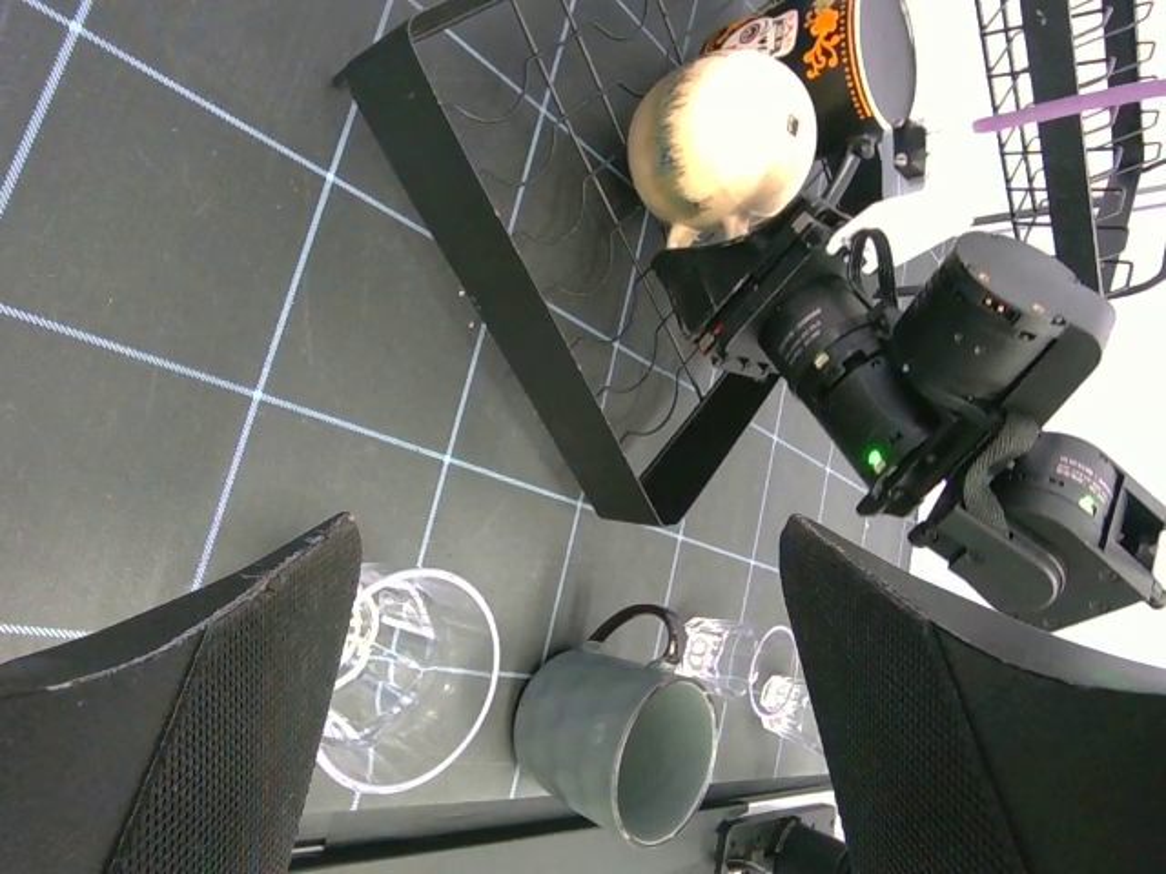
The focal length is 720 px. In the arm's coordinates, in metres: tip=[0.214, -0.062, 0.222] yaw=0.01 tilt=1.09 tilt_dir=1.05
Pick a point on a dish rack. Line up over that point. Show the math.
Dish rack: pixel (1075, 172)
Going straight down, the gripper lands at: (217, 481)
Offset right in the image ≈ 0.303 m
Offset up in the image ≈ 0.145 m
Image right, in the arm's axes = (cos(yaw), sin(yaw)) = (cos(0.01), sin(0.01)) = (1.000, 0.010)
Image up, in the arm's axes = (-sin(yaw), cos(yaw)) = (-0.010, 1.000)
Move = offset right × image right + offset up × image up = 0.303 × (1.000, 0.010) + 0.145 × (-0.010, 1.000) = (0.302, 0.148) m
Goal = tip + move = (0.214, -0.062) + (0.302, 0.148) = (0.516, 0.086) m
Distance to move = √(0.302² + 0.148²) = 0.336 m
Lined up before the move (within 0.02 m)? 0.336 ≥ 0.02, so no
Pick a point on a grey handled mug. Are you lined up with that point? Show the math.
Grey handled mug: pixel (613, 732)
Going straight down, the gripper lands at: (217, 481)
Offset right in the image ≈ 0.164 m
Offset up in the image ≈ -0.133 m
Image right, in the arm's axes = (cos(yaw), sin(yaw)) = (cos(0.01), sin(0.01)) = (1.000, 0.010)
Image up, in the arm's axes = (-sin(yaw), cos(yaw)) = (-0.010, 1.000)
Move = offset right × image right + offset up × image up = 0.164 × (1.000, 0.010) + (-0.133) × (-0.010, 1.000) = (0.165, -0.131) m
Goal = tip + move = (0.214, -0.062) + (0.165, -0.131) = (0.379, -0.193) m
Distance to move = √(0.165² + (-0.131)²) = 0.211 m
Lined up (within 0.02 m)? 0.211 ≥ 0.02, so no
